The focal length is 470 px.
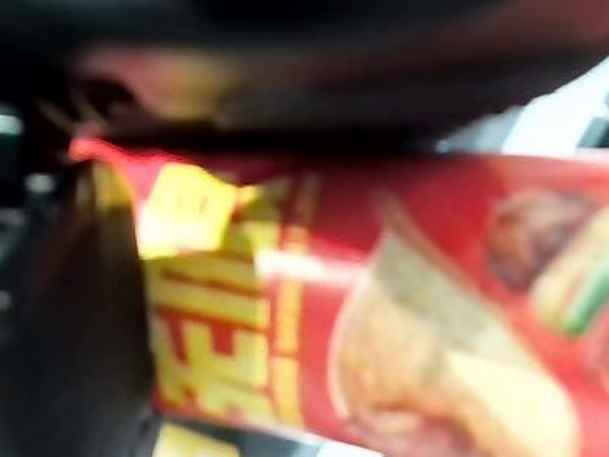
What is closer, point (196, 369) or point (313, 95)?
point (313, 95)

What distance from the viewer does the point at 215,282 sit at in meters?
0.077

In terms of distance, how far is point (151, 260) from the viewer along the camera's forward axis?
0.257 feet

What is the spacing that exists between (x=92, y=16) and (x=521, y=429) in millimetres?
77

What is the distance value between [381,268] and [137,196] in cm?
4.1

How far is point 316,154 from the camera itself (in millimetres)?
80

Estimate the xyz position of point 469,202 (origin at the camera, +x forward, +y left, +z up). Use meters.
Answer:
(0.074, -0.026, 0.004)

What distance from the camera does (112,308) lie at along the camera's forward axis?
7.1 centimetres

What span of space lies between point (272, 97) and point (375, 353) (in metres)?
0.043

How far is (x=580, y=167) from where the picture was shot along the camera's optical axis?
0.075 meters

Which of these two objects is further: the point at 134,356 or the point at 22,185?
the point at 134,356

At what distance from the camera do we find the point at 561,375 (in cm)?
6.8

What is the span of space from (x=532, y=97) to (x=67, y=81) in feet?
0.191

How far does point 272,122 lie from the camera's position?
0.064 metres

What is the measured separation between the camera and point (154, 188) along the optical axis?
8.0 centimetres

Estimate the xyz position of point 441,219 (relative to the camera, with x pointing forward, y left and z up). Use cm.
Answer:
(7.4, -2.1, 0.1)

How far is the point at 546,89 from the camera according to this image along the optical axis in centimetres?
6.4

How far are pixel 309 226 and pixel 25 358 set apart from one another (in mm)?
44

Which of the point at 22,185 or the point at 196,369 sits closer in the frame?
the point at 22,185

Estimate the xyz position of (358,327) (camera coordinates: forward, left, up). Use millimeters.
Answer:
(75, -9, -16)
